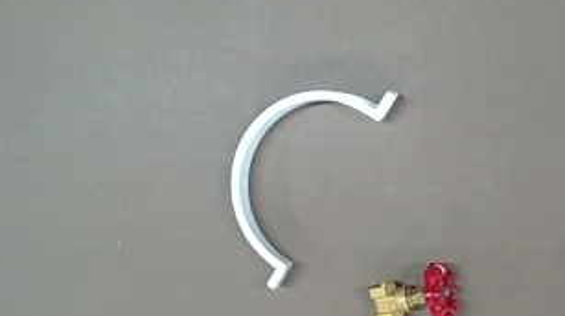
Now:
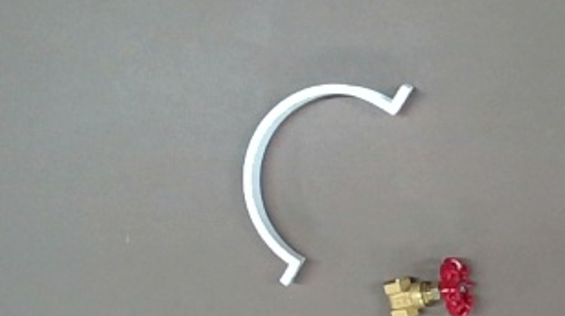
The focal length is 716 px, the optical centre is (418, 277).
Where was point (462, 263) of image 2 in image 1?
[447, 268]
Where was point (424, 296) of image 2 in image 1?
[408, 300]
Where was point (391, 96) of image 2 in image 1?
[376, 103]
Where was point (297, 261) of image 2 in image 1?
[284, 265]
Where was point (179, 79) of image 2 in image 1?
[169, 86]
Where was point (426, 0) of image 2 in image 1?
[411, 8]
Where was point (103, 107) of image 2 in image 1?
[95, 113]
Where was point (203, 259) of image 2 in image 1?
[192, 263]
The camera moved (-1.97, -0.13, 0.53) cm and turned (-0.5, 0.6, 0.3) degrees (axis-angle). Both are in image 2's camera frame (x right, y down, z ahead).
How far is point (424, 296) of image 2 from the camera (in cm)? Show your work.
Same point in image 1: (408, 300)
Lens distortion: small
With the camera's turn undone = (408, 300) rotated by (0.5, -0.6, -0.3) degrees = (401, 294)
Disparity in x = 401 - 424 = -23 px
Pixels from centre = 401 - 418 = -17 px
Depth = (focal length * move right - pixels from centre * move ahead) / disparity = (716 * (-1.97) - (-17) * 0.53) / (-23) = (-1410.52 - (-9.01)) / (-23) = -1401.51 / (-23) = 60.9 cm
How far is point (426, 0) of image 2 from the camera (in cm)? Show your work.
Same point in image 1: (411, 8)
Lens distortion: small
With the camera's turn undone = (411, 8) rotated by (0.5, -0.6, -0.3) degrees = (402, 1)
Disparity in x = 402 - 426 = -24 px
Pixels from centre = 402 - 418 = -16 px
Depth = (focal length * move right - pixels from centre * move ahead) / disparity = (716 * (-1.97) - (-16) * 0.53) / (-24) = (-1410.52 - (-8.48)) / (-24) = -1402.04 / (-24) = 58.4 cm
